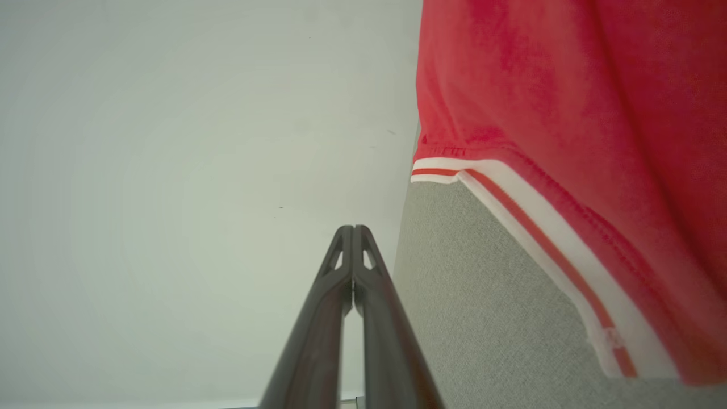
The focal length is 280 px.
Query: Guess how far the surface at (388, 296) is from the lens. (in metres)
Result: 0.070
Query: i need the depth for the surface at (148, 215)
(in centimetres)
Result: 61.9
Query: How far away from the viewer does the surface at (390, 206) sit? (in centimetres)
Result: 66.5
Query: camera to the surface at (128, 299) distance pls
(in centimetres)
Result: 73.8
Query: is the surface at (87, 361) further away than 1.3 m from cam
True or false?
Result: false
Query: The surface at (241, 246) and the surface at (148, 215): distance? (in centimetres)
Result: 21.4
